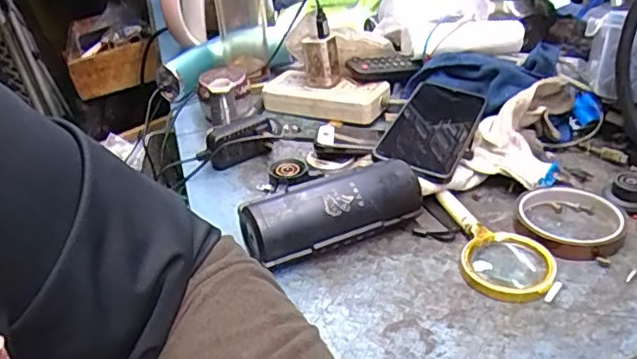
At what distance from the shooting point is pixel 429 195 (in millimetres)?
548

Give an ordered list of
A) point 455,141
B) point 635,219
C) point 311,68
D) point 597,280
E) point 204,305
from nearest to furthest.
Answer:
point 204,305, point 597,280, point 635,219, point 311,68, point 455,141

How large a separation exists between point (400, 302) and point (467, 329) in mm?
52

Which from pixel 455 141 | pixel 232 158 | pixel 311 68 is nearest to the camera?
pixel 232 158

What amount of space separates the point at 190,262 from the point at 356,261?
194mm

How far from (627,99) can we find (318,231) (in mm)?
308

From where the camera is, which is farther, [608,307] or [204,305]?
[608,307]

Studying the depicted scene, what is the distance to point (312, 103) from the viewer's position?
0.71 meters

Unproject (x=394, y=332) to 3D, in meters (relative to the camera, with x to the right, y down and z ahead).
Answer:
(0.053, 0.108, 0.413)

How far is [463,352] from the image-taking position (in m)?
0.39

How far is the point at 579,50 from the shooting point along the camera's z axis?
67.7 centimetres

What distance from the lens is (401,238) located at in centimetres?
50.7

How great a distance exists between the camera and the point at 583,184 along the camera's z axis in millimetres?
567

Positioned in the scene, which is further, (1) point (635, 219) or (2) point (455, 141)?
(2) point (455, 141)

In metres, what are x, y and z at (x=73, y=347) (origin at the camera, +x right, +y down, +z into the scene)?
(-0.118, 0.081, 0.283)

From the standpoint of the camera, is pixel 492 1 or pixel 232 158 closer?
pixel 232 158

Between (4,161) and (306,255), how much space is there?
0.894ft

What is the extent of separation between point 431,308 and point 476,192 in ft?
0.55

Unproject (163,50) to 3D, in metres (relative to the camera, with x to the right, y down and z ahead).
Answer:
(-0.264, -0.220, 1.002)

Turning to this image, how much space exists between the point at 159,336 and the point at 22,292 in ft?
0.26

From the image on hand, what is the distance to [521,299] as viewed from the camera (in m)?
0.43

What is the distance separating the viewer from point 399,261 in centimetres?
48.2

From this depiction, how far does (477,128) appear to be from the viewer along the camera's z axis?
0.60 meters
